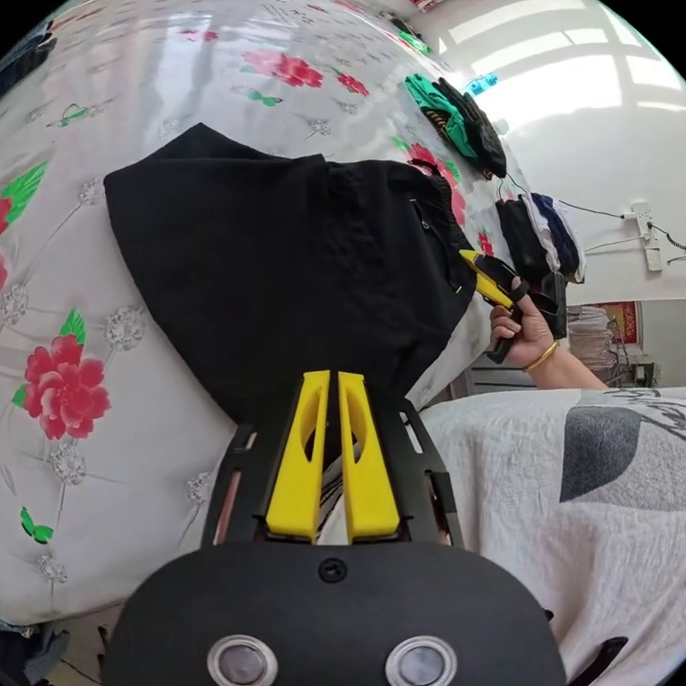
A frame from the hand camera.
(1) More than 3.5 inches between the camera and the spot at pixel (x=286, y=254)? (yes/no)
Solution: Yes
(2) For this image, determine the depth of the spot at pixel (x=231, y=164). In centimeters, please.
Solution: That's 16.8 centimeters.
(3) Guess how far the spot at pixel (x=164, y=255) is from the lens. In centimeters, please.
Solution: 14.8 centimeters or so.
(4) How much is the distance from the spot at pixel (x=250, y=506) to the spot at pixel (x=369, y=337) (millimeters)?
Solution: About 186 millimeters apart.
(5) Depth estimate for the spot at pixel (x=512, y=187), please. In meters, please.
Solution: The spot at pixel (x=512, y=187) sits about 0.760 meters away.
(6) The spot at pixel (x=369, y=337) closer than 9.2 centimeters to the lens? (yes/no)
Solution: No
